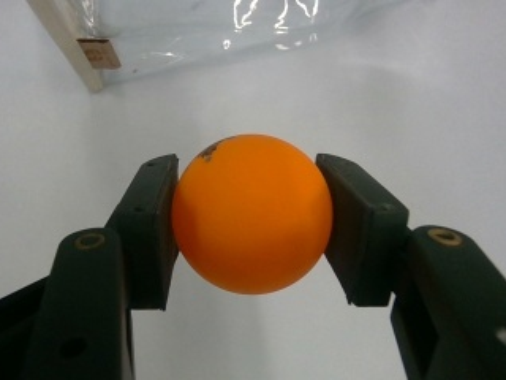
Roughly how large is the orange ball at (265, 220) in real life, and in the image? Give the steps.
True size ≈ 4.2 cm
Endpoints: (180, 178), (323, 250)
Size in the image = √((323 − 180)² + (250 − 178)²) = 160 px
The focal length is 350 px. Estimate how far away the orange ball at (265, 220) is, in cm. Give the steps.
Depth = focal length × true size ÷ size in the image = 350 × 4.2 ÷ 160 = 9.2 cm
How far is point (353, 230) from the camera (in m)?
0.081
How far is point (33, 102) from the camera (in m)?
0.250
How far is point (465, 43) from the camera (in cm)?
23.0
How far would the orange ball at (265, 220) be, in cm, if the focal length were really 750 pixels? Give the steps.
Depth = focal length × true size ÷ size in the image = 750 × 4.2 ÷ 160 = 19.7 cm
